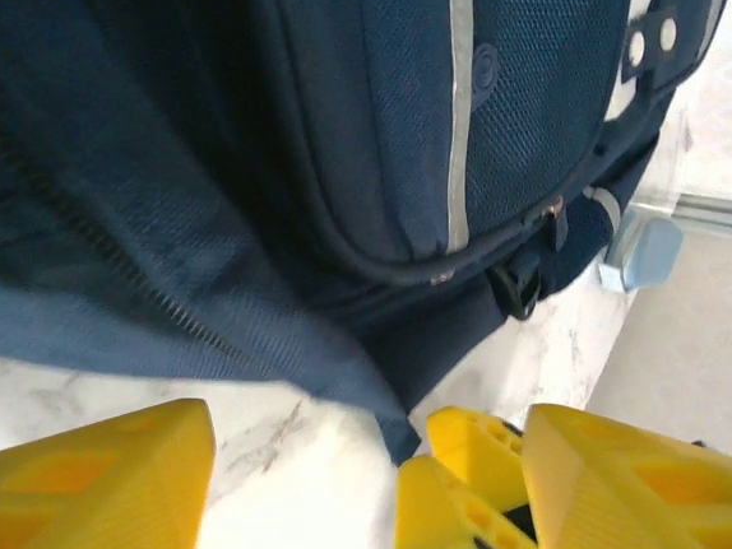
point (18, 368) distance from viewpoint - 13.5 centimeters
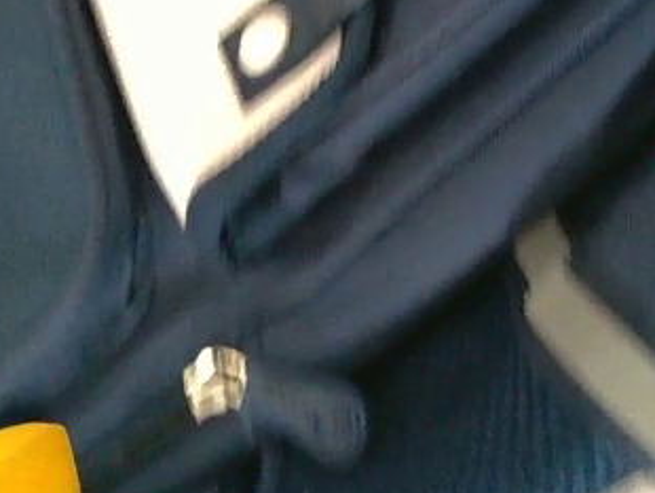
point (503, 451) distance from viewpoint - 14.5 centimeters
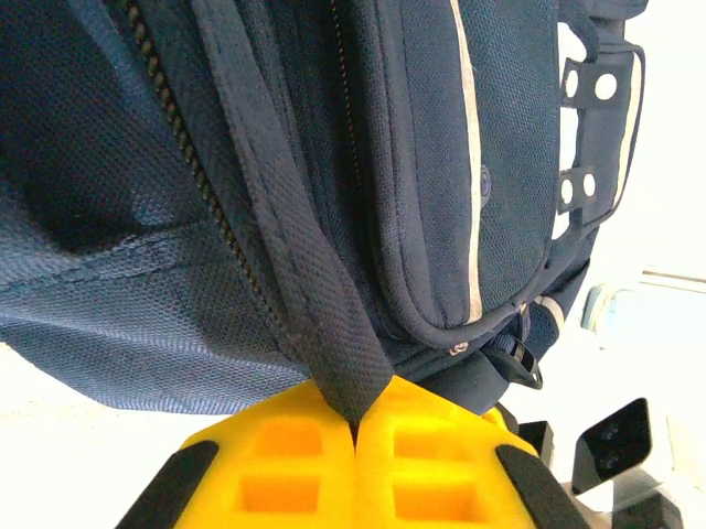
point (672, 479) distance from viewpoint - 15.7 centimeters
